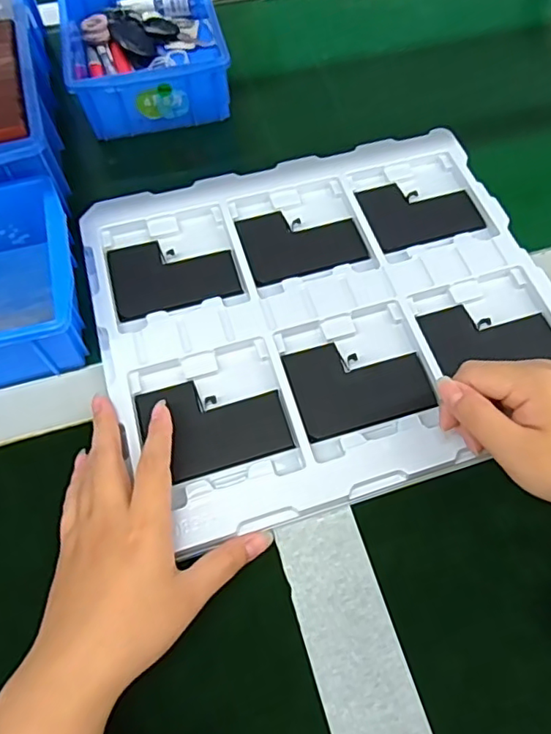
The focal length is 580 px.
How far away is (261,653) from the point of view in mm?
330

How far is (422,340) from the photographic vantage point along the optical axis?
0.398 m

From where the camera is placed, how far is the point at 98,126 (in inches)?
20.40

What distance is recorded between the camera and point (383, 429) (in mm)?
373

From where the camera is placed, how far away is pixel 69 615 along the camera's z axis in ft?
0.993

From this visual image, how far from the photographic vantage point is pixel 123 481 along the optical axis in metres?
0.349

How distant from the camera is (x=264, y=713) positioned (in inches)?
12.55

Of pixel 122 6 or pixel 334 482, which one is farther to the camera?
pixel 122 6

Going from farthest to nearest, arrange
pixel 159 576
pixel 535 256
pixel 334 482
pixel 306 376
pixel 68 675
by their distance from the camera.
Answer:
pixel 535 256 > pixel 306 376 > pixel 334 482 > pixel 159 576 > pixel 68 675

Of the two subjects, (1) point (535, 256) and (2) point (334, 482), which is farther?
(1) point (535, 256)

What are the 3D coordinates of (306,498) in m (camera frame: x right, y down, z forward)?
(0.020, 0.080, 0.354)

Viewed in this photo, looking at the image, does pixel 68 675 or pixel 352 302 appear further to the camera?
pixel 352 302

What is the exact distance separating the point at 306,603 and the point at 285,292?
20.9 centimetres

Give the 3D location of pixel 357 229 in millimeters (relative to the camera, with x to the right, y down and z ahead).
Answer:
(67, -109, 454)

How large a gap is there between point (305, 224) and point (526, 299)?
0.180 m

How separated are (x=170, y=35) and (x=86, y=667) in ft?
1.857

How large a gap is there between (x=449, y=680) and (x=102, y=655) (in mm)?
187

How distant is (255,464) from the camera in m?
0.370

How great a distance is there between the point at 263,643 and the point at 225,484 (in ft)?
0.304

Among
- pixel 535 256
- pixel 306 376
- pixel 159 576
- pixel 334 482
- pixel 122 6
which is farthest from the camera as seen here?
pixel 122 6

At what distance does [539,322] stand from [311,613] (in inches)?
10.02

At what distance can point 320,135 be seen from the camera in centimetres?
52.8

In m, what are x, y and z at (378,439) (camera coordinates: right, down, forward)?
(0.067, 0.046, 0.368)
